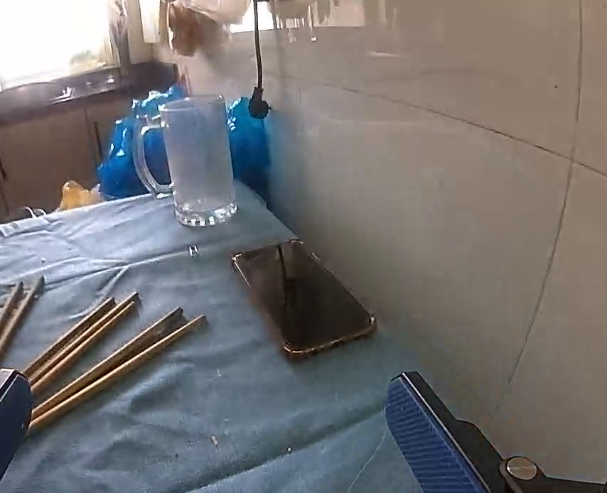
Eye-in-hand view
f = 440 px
Does the surface at <479, 417> lie farther from the camera than the surface at <489, 462>? Answer yes or no.
Answer: yes
In terms of distance to the camera, which is greater: the surface at <185, 472> or the surface at <45, 200>?
Answer: surface at <45, 200>
Depth reading at the surface at <309, 165>? In cm, please. Number only.
Answer: 65.7
Measure the straight-line distance from the surface at <396, 332> to the surface at <437, 263>. In cm, please. Number only.
Answer: 13.2
How much further away from here is the surface at <396, 332> than the surface at <437, 263>? In cm, please. Number only.
Answer: 9.6
Estimate how far the surface at <479, 417> lies from the surface at <489, 462> in the physical scene. In cm, please. Number only.
Answer: 38.7
